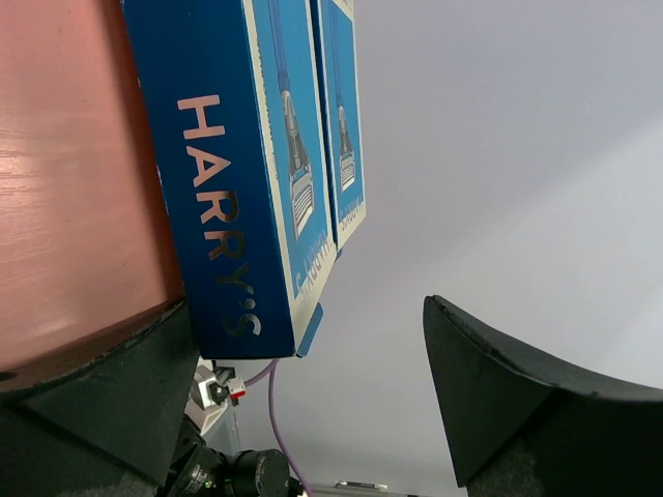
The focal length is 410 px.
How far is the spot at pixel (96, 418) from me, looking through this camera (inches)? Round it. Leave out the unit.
3
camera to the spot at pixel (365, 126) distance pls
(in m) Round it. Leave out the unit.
0.71
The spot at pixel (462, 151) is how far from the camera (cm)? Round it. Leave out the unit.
69
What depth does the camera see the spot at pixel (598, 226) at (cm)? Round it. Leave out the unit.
68
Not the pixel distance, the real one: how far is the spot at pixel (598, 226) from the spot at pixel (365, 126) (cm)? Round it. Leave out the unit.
43
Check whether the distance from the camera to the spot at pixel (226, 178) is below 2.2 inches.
no
